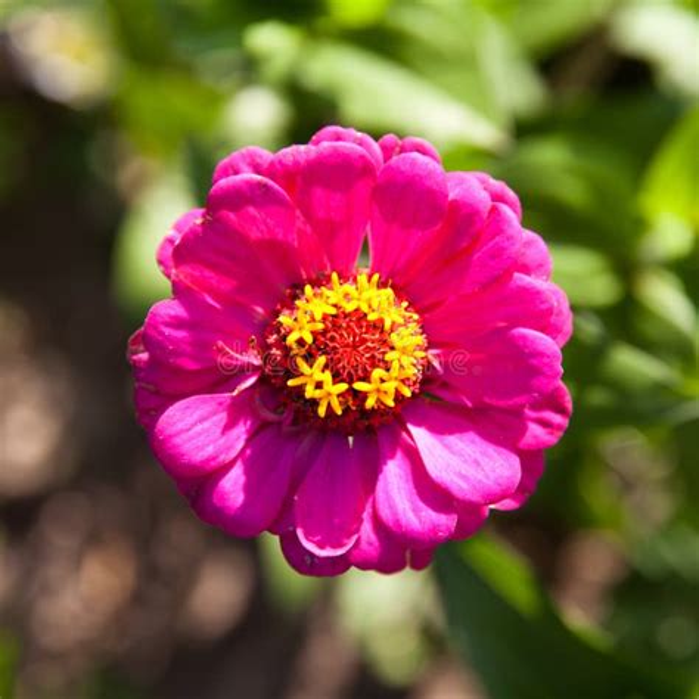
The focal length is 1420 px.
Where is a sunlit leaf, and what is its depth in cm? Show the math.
Location: (391, 96)
Opposite edges: (303, 59), (503, 143)
Span in pixels = √((503 - 303)² + (143 - 59)²) = 217 px
Real span ≈ 4.5 cm
Depth = focal length · real span / span in pixels = 1420 · 4.5 / 217 = 29.4 cm
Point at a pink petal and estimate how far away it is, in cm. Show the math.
Location: (494, 310)
Opposite edges: (425, 326), (556, 297)
Span in pixels = √((556 - 425)² + (326 - 297)²) = 134 px
Real span ≈ 2.2 cm
Depth = focal length · real span / span in pixels = 1420 · 2.2 / 134 = 23.3 cm
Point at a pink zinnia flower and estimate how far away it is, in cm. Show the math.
Location: (351, 353)
Opposite edges: (347, 131), (356, 565)
Span in pixels = √((356 - 347)² + (565 - 131)²) = 434 px
Real span ≈ 7.1 cm
Depth = focal length · real span / span in pixels = 1420 · 7.1 / 434 = 23.2 cm
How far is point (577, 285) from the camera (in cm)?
28.7
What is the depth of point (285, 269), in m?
0.240
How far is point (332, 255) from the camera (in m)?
0.241
